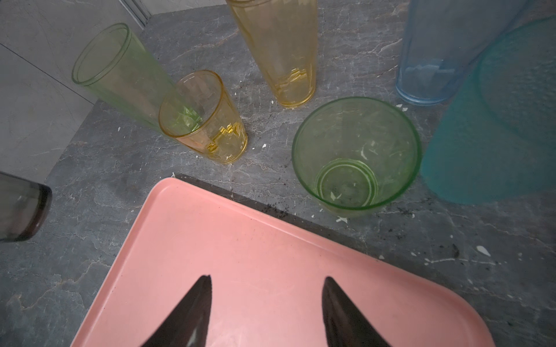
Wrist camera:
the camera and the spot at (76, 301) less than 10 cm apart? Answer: no
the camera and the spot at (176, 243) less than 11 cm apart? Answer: no
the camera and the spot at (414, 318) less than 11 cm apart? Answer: no
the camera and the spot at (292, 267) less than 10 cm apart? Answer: no
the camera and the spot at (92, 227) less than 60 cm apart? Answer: yes
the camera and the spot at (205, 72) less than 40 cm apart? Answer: yes
